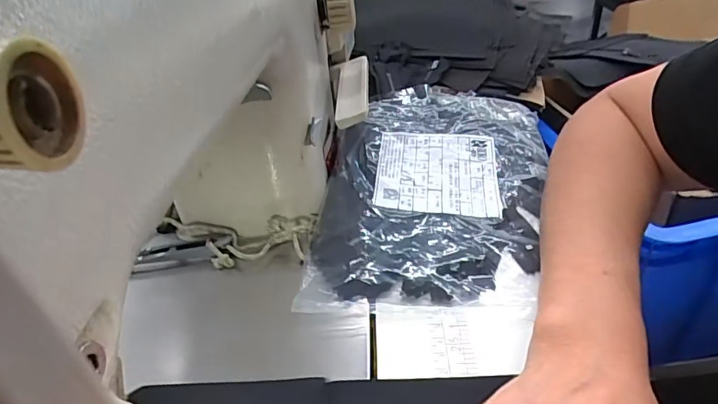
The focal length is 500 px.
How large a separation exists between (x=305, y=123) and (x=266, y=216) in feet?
0.244

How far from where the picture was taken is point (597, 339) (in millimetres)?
223

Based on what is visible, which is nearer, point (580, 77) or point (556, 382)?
point (556, 382)

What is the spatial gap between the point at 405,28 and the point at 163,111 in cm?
27.1

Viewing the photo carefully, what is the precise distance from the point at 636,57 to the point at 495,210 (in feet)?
1.472

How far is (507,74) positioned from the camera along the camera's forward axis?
523 mm

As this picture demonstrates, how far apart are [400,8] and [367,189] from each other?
0.301 m

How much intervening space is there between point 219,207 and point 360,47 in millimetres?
271

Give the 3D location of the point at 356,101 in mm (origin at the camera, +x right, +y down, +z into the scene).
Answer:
(-2, -75, 376)

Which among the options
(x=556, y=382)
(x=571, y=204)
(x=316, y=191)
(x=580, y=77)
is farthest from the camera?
(x=580, y=77)

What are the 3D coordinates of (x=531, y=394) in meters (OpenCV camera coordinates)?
(0.071, 0.079, 0.205)

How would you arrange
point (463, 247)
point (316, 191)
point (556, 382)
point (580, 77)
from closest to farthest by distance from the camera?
point (556, 382) < point (463, 247) < point (316, 191) < point (580, 77)

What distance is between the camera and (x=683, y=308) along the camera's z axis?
0.488 metres

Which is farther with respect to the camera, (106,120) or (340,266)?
(106,120)

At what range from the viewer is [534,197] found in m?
0.377

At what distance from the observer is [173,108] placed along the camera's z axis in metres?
0.463

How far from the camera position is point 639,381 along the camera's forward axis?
8.21 inches

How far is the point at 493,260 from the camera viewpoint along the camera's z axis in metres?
0.318

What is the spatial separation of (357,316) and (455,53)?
0.338m

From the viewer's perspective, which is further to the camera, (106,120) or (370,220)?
(106,120)

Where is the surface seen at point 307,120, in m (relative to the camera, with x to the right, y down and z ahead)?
(-0.034, -0.053, 0.330)

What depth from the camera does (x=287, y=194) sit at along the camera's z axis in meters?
0.352

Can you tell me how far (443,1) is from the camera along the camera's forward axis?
0.585 m
